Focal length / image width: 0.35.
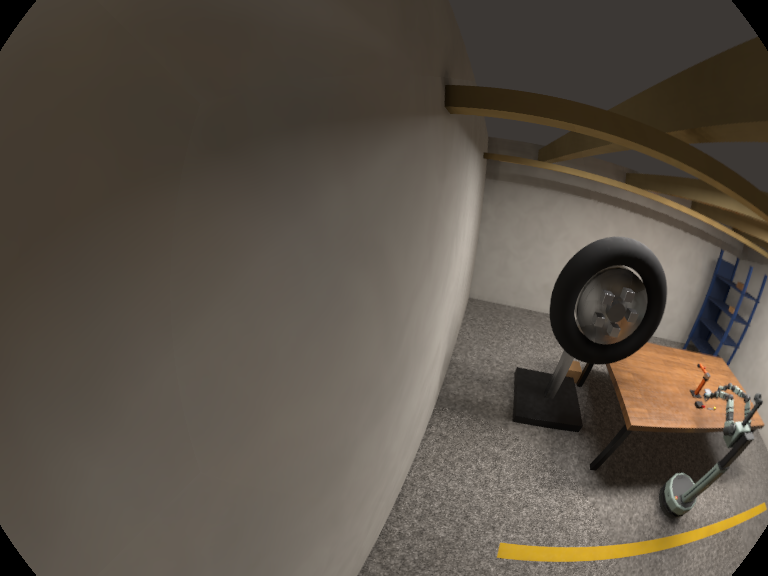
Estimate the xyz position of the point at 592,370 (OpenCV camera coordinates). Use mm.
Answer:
(3280, 1298, 3263)

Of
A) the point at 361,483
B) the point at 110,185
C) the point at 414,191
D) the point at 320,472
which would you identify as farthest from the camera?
the point at 361,483

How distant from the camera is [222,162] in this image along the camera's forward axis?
0.158m

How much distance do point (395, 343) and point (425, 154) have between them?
49.0 cm

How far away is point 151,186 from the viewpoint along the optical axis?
11.3cm

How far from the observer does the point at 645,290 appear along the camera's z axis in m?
1.555

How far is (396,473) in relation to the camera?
4.493 ft

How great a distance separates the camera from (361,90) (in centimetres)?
29.7

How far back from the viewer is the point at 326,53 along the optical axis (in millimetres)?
213

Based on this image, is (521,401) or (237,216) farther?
(521,401)

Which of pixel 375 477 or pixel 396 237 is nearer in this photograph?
pixel 396 237

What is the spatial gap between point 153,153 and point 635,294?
2.731 m

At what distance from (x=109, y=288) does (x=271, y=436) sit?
0.799 ft

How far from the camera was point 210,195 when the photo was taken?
0.516 feet

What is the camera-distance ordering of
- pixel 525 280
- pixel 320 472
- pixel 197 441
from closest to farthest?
1. pixel 197 441
2. pixel 320 472
3. pixel 525 280

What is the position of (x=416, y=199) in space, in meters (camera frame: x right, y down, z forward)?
(0.077, -0.211, 0.621)

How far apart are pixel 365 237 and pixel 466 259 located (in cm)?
238.6

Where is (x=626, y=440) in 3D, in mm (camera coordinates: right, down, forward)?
(2998, 1885, 2017)

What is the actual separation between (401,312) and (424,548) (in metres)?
2.165

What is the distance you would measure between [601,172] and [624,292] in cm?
336.2

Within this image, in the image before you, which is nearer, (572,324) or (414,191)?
(414,191)

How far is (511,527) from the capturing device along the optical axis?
4.955ft

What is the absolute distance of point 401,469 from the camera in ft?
5.085
